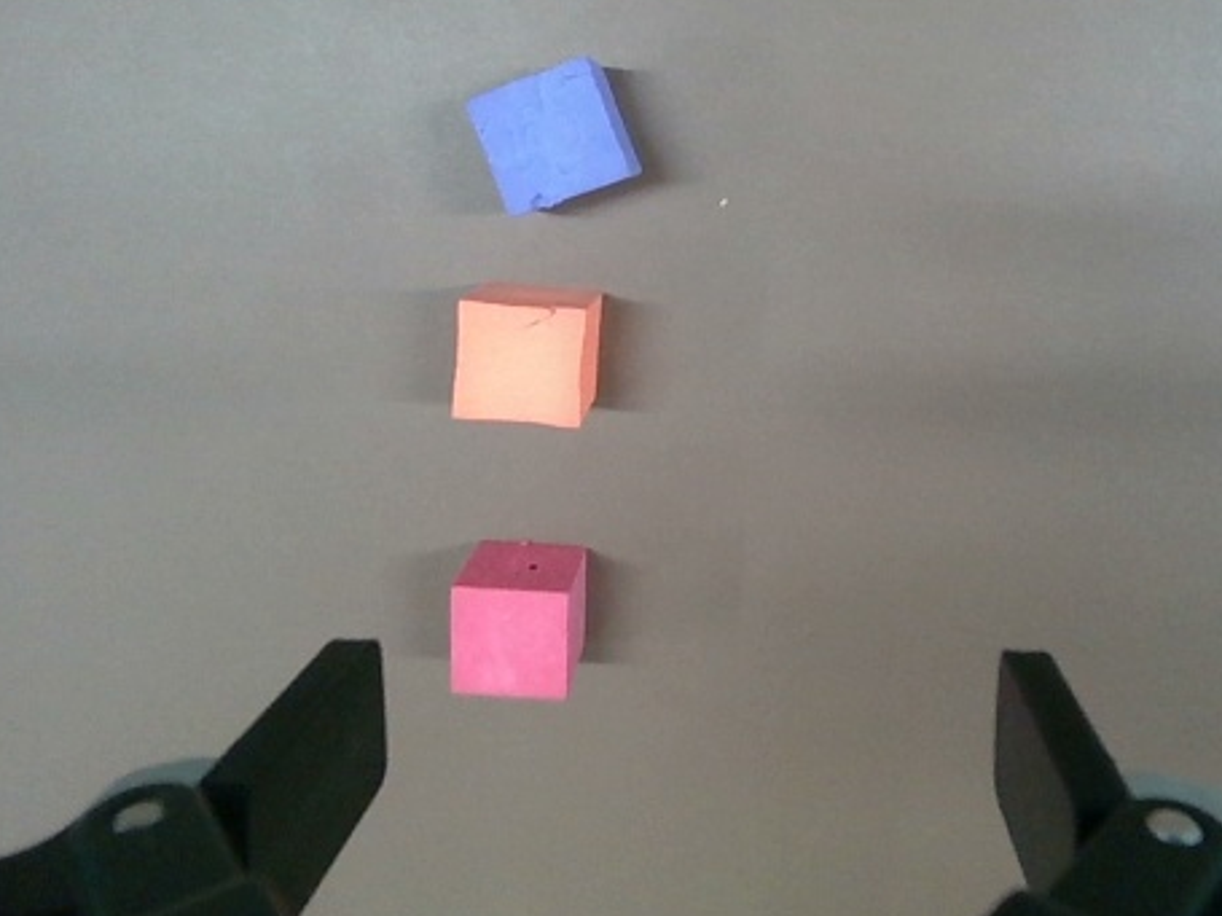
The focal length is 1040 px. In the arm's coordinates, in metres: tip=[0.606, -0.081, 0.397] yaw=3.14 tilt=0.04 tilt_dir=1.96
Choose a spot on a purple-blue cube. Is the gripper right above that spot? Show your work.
Purple-blue cube: at (554, 141)
Where the gripper would land: (727, 338)
Offset right in the picture: about -0.077 m
Offset up in the picture: about 0.104 m
Picture right, in the arm's axes = (cos(yaw), sin(yaw)) = (cos(3.14), sin(3.14)) = (-1.000, 0.002)
Picture up, in the arm's axes = (-sin(yaw), cos(yaw)) = (-0.002, -1.000)
Move = offset right * picture right + offset up * picture up = -0.077 * (-1.000, 0.002) + 0.104 * (-0.002, -1.000) = (0.077, -0.104) m
New position = tip + move = (0.606, -0.081) + (0.077, -0.104) = (0.683, -0.185) m
Distance to move = sqrt(0.077^2 + (-0.104)^2) = 0.129 m
Lined up (within 0.02 m)? 0.129 >= 0.02, so no
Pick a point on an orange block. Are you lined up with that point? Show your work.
Orange block: at (525, 337)
Where the gripper would land: (727, 338)
Offset right in the picture: about -0.096 m
Offset up in the picture: about 0.012 m
Picture right, in the arm's axes = (cos(yaw), sin(yaw)) = (cos(3.14), sin(3.14)) = (-1.000, 0.002)
Picture up, in the arm's axes = (-sin(yaw), cos(yaw)) = (-0.002, -1.000)
Move = offset right * picture right + offset up * picture up = -0.096 * (-1.000, 0.002) + 0.012 * (-0.002, -1.000) = (0.096, -0.012) m
New position = tip + move = (0.606, -0.081) + (0.096, -0.012) = (0.702, -0.093) m
Distance to move = sqrt(0.096^2 + (-0.012)^2) = 0.097 m
Lined up (within 0.02 m)? 0.097 >= 0.02, so no
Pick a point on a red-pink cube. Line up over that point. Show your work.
Red-pink cube: at (519, 592)
Where the gripper would land: (727, 338)
Offset right in the picture: about -0.107 m
Offset up in the picture: about -0.119 m
Picture right, in the arm's axes = (cos(yaw), sin(yaw)) = (cos(3.14), sin(3.14)) = (-1.000, 0.002)
Picture up, in the arm's axes = (-sin(yaw), cos(yaw)) = (-0.002, -1.000)
Move = offset right * picture right + offset up * picture up = -0.107 * (-1.000, 0.002) + (-0.119) * (-0.002, -1.000) = (0.107, 0.119) m
New position = tip + move = (0.606, -0.081) + (0.107, 0.119) = (0.713, 0.038) m
Distance to move = sqrt(0.107^2 + 0.119^2) = 0.160 m
Lined up already (within 0.02 m)? 0.160 >= 0.02, so no
